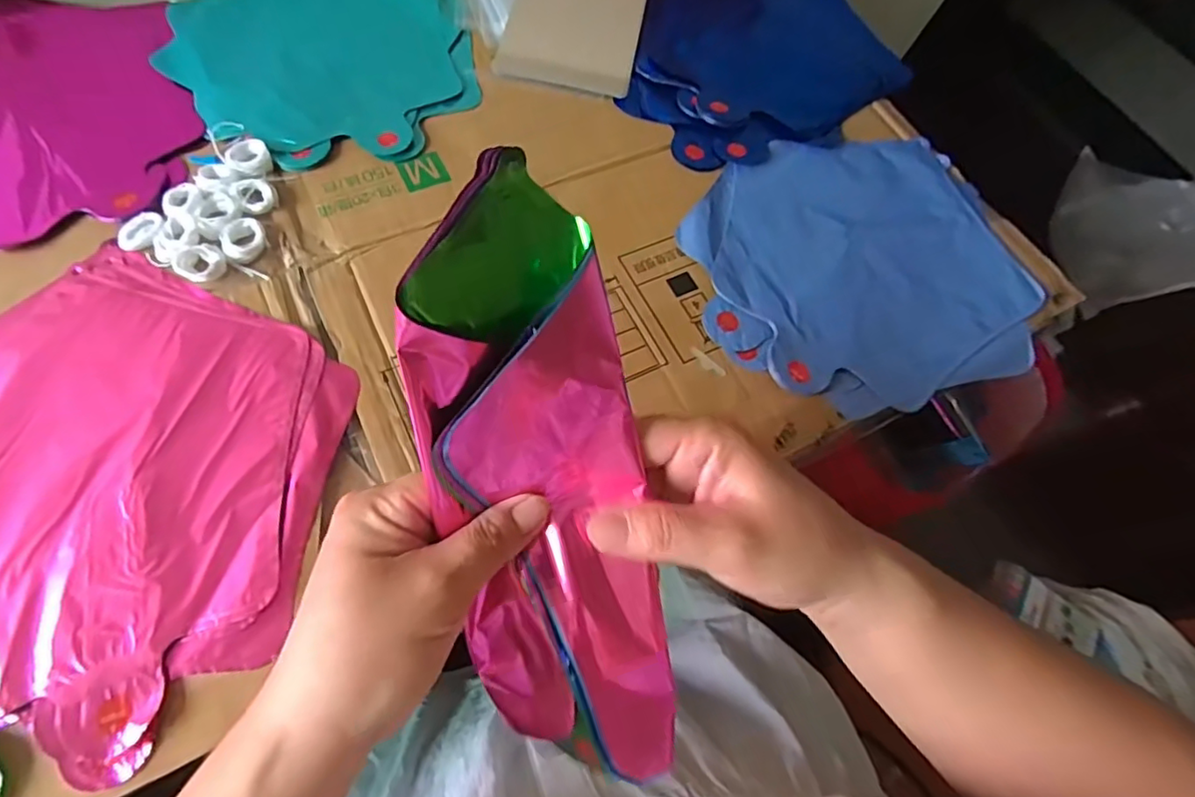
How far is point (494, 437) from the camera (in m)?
0.21
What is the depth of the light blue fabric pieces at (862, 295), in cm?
43.4
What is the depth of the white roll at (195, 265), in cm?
38.0
